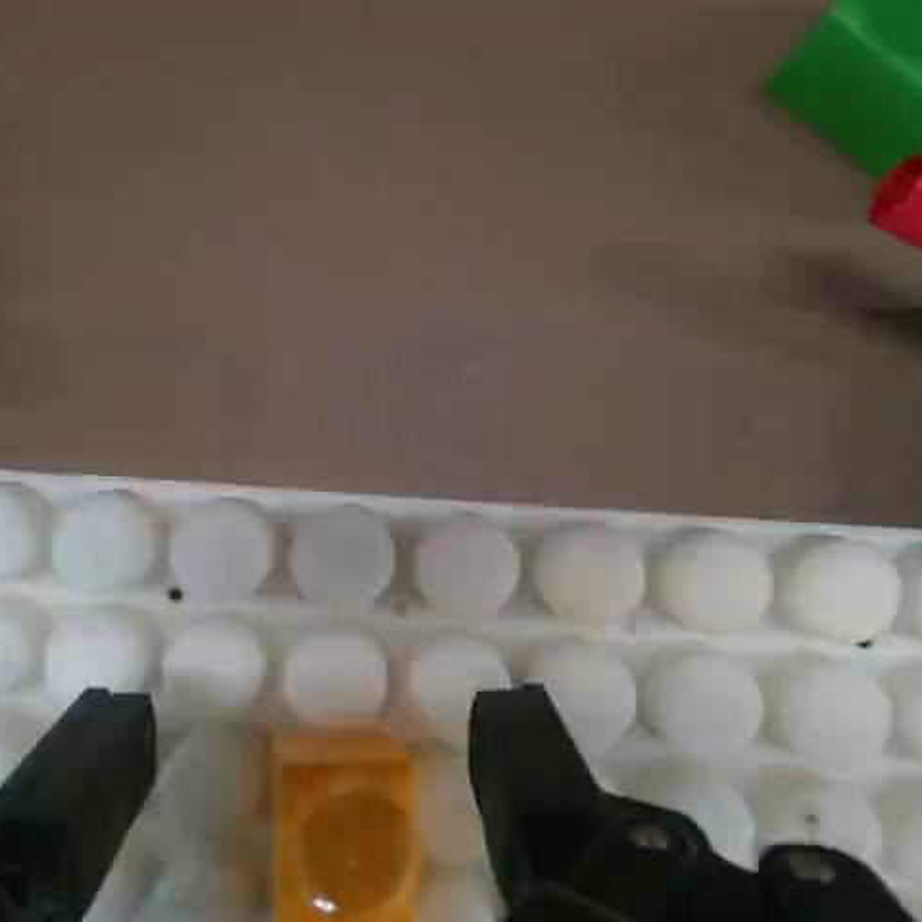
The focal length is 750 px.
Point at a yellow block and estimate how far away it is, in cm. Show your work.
Pixel: (344, 821)
Edges: (273, 824), (417, 824)
Size in pixels = 417 - 273 = 144 px
Real size: about 3.1 cm
Distance from the camera = focal length * real size / size in pixels = 750 * 3.1 / 144 = 16.1 cm
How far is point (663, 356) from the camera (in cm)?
22.2
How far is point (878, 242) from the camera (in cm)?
21.9
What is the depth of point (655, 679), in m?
0.19
